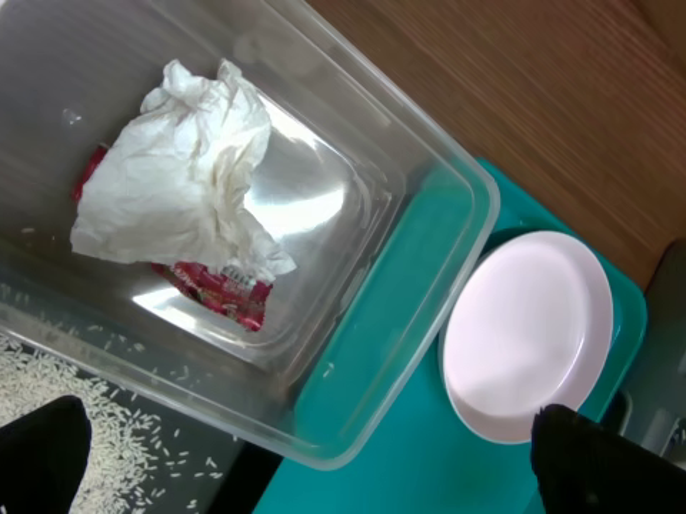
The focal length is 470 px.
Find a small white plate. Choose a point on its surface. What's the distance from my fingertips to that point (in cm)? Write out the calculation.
Where the fingertips would meet: at (310, 422), depth ≈ 9.5 cm
Small white plate: at (526, 334), depth ≈ 41.6 cm
Ahead = object depth - fingertip depth = 41.6 - 9.5 = 32.1 cm
Right of the fingertips ≈ 19.1 cm
Down from the fingertips ≈ 3.6 cm
Total distance = √(ahead² + right² + down²) = √(32.1² + 19.1² + 3.6²) = 37.5 cm
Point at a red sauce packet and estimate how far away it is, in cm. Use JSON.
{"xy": [227, 291], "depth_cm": 27.5}
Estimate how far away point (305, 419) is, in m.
0.35
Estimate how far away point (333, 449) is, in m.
0.25
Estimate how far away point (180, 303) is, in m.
0.31
